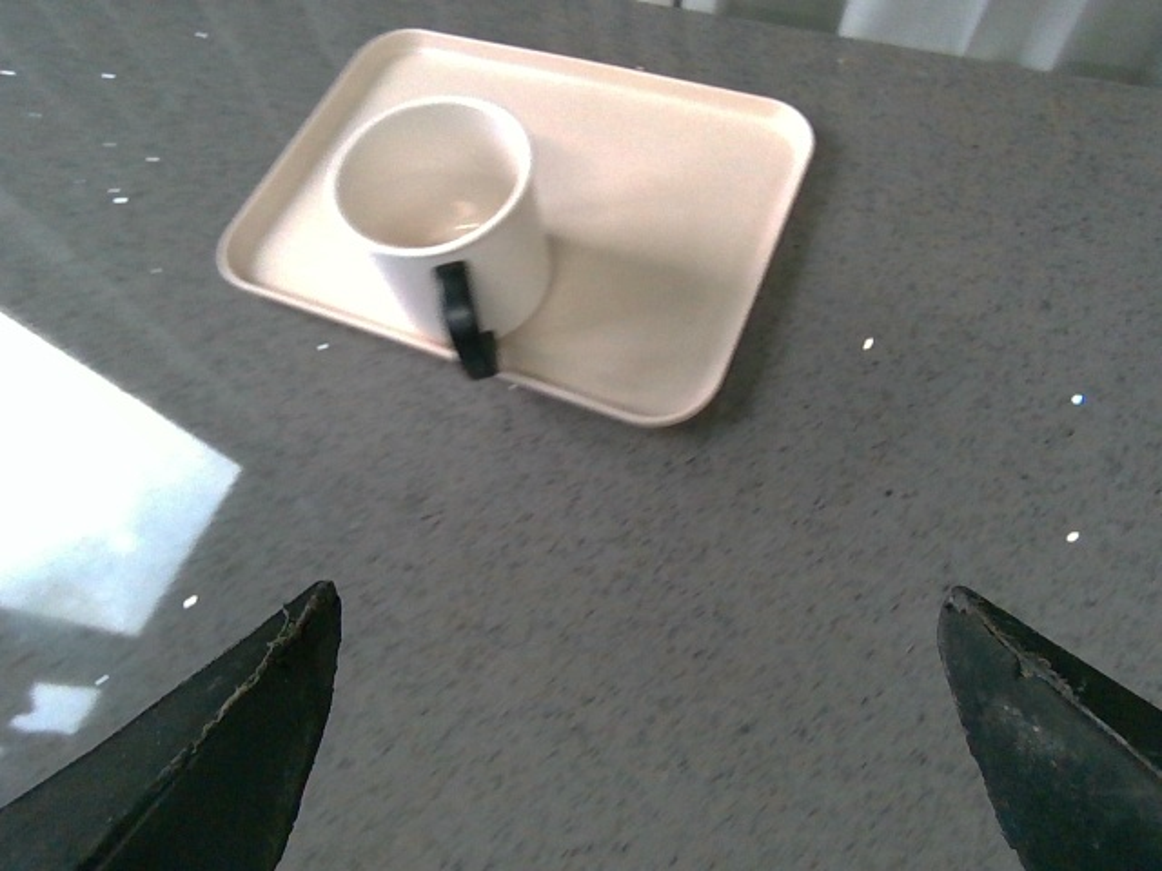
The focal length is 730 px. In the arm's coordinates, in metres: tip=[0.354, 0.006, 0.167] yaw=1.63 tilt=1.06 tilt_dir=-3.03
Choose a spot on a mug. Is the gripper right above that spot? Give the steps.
Mug: at (433, 176)
Spot straight below the gripper: (643, 776)
Error right in the image ≈ -0.100 m
Error up in the image ≈ 0.274 m
Image right, in the arm's axes = (cos(yaw), sin(yaw)) = (cos(1.63), sin(1.63)) = (-0.059, 0.998)
Image up, in the arm's axes = (-sin(yaw), cos(yaw)) = (-0.998, -0.059)
Move = error right × image right + error up × image up = -0.100 × (-0.059, 0.998) + 0.274 × (-0.998, -0.059) = (-0.268, -0.116) m
Target = tip + move = (0.354, 0.006) + (-0.268, -0.116) = (0.086, -0.110) m
Length of the move = √((-0.268)² + (-0.116)²) = 0.292 m
Lined up (within 0.02 m)? 0.292 ≥ 0.02, so no
